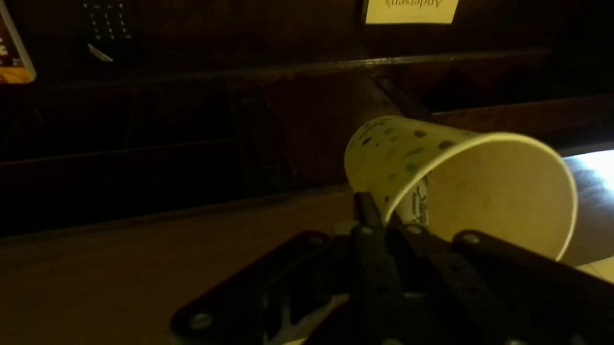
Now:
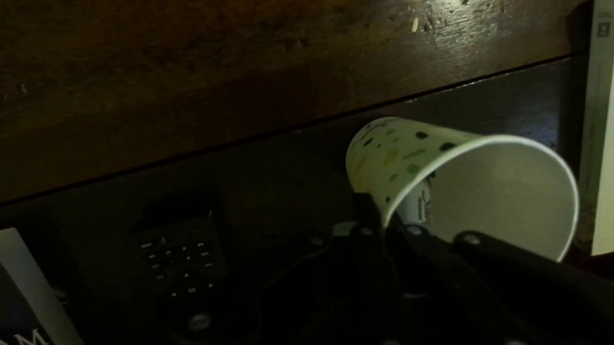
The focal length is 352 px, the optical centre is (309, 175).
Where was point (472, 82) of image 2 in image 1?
out of view
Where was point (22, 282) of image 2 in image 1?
out of view
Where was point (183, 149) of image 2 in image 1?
out of view
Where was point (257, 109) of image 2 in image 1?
out of view
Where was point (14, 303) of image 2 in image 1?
out of view
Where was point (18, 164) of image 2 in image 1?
out of view
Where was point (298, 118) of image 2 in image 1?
out of view
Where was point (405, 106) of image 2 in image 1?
out of view
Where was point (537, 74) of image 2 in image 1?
out of view
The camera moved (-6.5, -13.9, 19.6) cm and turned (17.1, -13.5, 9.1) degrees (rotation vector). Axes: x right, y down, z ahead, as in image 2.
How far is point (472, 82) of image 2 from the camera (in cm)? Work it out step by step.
Match in image 1: out of view, so can't triangulate
Depth ≈ 24.7 cm
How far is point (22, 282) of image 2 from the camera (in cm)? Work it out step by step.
Match in image 1: out of view, so can't triangulate
Depth ≈ 21.8 cm
